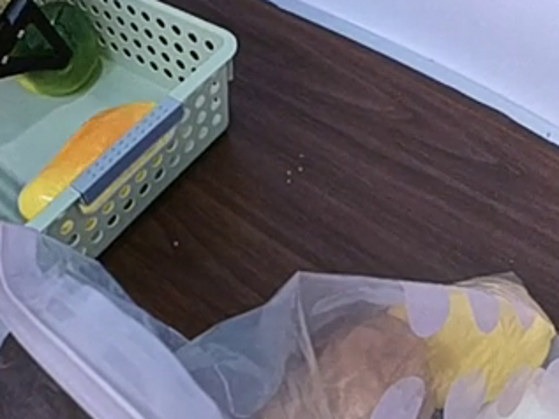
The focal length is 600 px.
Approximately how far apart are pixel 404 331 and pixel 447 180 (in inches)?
7.59

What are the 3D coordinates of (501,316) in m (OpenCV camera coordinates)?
(0.098, 0.046, 0.248)

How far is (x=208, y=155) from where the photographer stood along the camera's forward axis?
42.0 centimetres

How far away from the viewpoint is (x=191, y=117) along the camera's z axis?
14.22 inches

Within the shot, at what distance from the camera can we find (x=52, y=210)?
29.6cm

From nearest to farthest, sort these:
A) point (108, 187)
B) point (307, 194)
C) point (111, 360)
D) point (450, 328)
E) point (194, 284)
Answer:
point (111, 360), point (450, 328), point (108, 187), point (194, 284), point (307, 194)

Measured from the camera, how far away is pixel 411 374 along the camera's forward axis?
0.23m

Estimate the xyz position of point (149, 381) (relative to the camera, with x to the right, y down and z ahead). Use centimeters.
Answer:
(-2.1, 2.8, 9.2)

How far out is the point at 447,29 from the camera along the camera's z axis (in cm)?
46.7

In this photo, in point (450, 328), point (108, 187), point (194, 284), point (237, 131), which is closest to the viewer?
point (450, 328)

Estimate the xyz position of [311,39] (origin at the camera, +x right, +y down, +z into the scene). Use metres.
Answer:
(0.028, -0.143, 0.491)

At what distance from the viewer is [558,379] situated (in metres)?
0.26

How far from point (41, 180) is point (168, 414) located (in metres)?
0.30

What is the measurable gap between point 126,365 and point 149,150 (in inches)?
10.09

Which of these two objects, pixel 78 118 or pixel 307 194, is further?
pixel 78 118

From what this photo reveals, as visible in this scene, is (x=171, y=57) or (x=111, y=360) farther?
(x=171, y=57)

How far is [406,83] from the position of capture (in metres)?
0.46

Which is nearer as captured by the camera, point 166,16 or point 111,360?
point 111,360

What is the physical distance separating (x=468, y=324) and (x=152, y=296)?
194mm

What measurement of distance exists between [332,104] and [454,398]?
263mm

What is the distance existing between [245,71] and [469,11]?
186 millimetres

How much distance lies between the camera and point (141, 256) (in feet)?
1.23

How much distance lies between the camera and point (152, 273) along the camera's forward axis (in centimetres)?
36.7
